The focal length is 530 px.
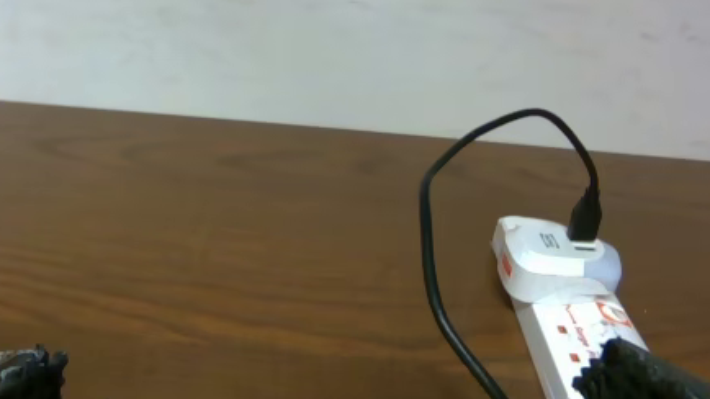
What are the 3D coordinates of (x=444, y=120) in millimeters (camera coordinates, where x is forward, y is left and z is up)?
(611, -99, 89)

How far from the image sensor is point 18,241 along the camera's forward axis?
385 mm

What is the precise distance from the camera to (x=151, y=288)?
35.5 centimetres

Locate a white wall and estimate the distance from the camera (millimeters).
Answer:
(287, 10), 550 millimeters

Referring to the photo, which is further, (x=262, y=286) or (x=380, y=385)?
(x=262, y=286)

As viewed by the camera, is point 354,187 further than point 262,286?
Yes

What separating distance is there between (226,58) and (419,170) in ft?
0.796

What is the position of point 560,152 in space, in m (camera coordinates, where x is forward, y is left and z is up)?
(0.604, -0.225, 0.051)

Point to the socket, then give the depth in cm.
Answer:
(565, 326), 32.5 cm

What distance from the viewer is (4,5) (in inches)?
21.51

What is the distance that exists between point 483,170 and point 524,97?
11.0 centimetres

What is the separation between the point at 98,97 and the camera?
0.593 metres

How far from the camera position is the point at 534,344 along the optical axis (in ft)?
1.088

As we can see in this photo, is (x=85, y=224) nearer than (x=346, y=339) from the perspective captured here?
No

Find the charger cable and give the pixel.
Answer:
[437, 306]

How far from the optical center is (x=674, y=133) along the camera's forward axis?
2.030 ft

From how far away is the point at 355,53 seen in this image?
57.2 centimetres

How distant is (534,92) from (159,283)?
443 millimetres

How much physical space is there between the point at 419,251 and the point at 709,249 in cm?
25.1

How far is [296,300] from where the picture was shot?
359 mm
